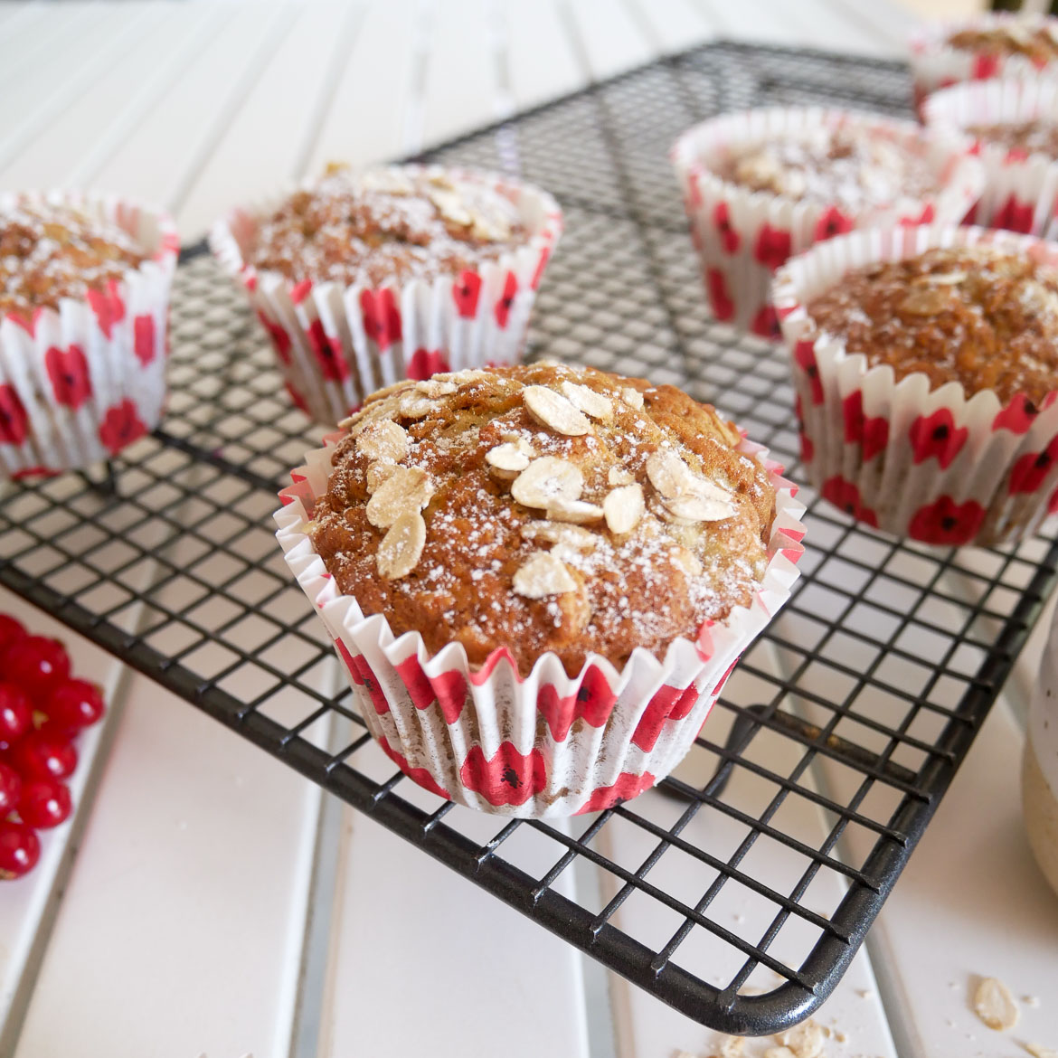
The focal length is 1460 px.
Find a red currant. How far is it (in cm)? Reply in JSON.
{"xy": [43, 757], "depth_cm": 21.9}
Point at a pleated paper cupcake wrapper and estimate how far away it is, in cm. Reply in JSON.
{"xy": [537, 709], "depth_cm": 18.4}
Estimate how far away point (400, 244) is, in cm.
26.9
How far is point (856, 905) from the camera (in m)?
0.18
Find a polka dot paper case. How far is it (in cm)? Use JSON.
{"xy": [516, 683], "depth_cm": 17.6}
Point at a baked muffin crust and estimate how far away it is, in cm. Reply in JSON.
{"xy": [543, 512], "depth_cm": 18.7}
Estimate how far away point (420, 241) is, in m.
0.27
